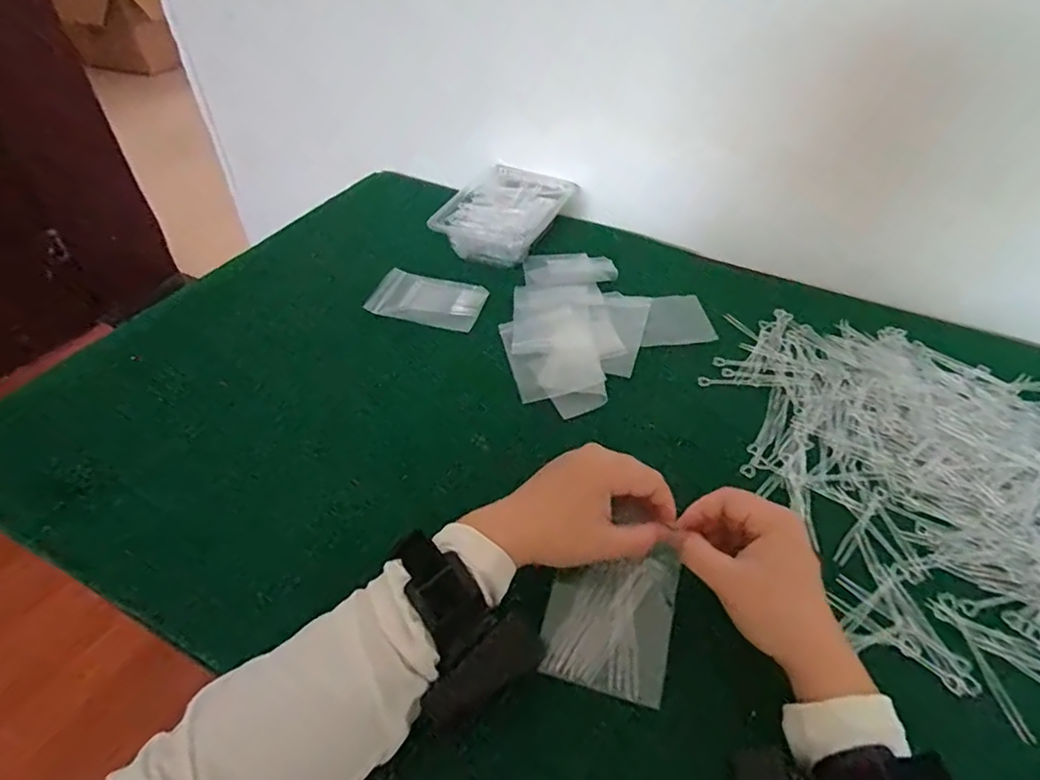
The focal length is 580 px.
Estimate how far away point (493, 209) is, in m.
0.726
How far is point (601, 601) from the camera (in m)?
0.379
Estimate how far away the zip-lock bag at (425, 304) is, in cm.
65.3
